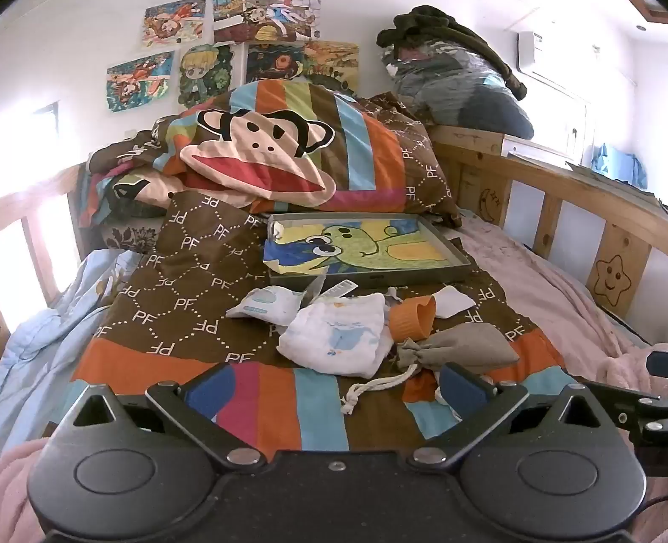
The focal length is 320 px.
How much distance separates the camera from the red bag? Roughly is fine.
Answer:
not in view
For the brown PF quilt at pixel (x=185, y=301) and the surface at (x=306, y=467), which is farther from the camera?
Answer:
the brown PF quilt at pixel (x=185, y=301)
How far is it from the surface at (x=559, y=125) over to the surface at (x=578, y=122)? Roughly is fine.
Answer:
approximately 10 inches
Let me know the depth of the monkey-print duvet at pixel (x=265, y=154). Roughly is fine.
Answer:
approximately 27 inches
